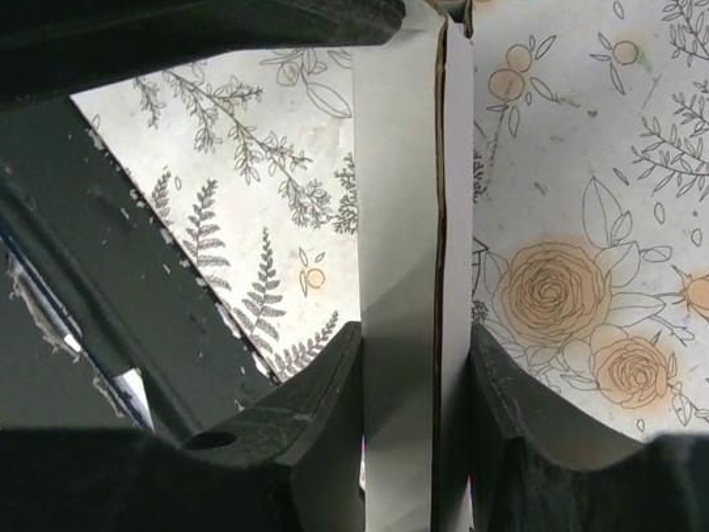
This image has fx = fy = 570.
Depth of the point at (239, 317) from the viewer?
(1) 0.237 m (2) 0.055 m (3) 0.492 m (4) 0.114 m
1

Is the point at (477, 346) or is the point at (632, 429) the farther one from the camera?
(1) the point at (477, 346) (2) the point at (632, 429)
2

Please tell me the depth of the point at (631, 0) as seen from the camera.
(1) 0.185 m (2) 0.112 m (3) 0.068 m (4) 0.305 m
1

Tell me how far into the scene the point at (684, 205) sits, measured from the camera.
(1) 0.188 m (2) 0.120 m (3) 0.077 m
1

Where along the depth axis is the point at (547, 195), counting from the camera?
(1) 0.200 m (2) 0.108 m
1

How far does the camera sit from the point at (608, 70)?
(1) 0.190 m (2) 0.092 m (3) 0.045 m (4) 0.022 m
1

